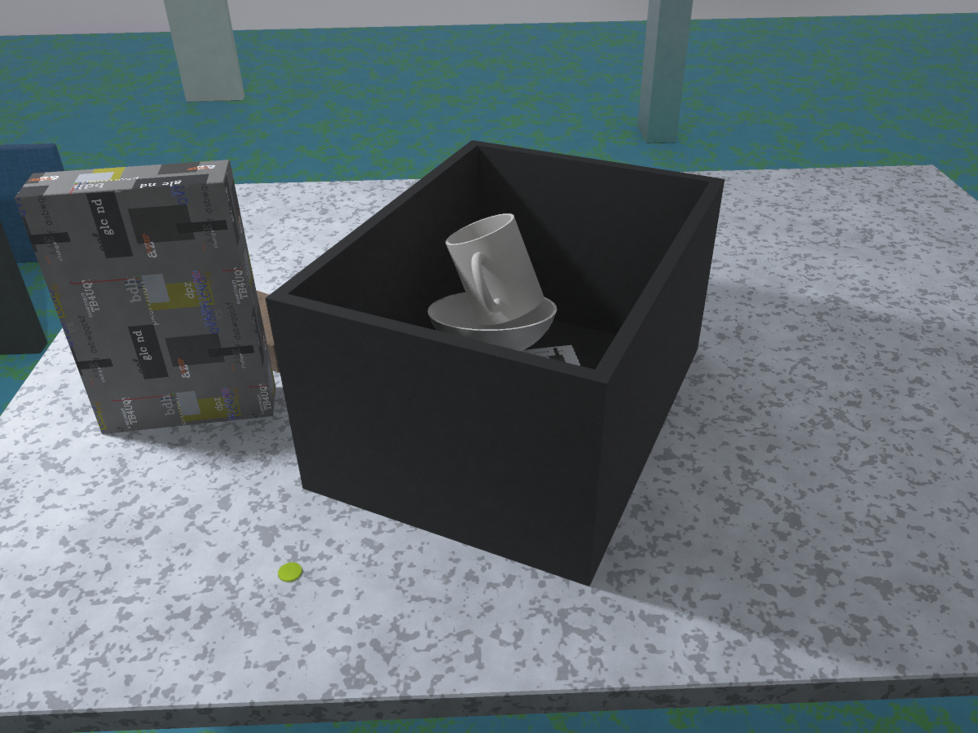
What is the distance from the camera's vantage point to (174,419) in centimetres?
90.4

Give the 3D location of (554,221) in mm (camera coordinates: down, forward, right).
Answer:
(-173, 991, 78)

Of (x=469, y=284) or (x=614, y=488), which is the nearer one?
(x=614, y=488)

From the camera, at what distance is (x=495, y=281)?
2.791 feet

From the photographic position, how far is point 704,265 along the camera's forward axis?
90.3 cm

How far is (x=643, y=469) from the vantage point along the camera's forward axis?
2.769 ft

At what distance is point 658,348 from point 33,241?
0.581 metres

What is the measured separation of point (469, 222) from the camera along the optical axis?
1.013 m

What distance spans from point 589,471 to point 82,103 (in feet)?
12.989

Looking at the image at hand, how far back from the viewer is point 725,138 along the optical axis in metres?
3.355

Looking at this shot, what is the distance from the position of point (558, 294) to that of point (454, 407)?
407 millimetres

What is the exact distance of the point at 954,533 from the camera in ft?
2.521

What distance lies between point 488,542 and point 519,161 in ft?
1.491

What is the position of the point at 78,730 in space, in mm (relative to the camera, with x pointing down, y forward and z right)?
(284, 649, -319)

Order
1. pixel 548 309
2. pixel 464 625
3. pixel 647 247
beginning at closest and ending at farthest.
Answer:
pixel 464 625 → pixel 548 309 → pixel 647 247

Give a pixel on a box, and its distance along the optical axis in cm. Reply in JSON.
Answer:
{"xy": [153, 291], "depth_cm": 81.4}

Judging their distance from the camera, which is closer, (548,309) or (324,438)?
(324,438)

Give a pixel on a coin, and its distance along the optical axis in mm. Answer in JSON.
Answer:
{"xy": [289, 572], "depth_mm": 739}

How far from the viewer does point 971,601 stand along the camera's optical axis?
0.705 m
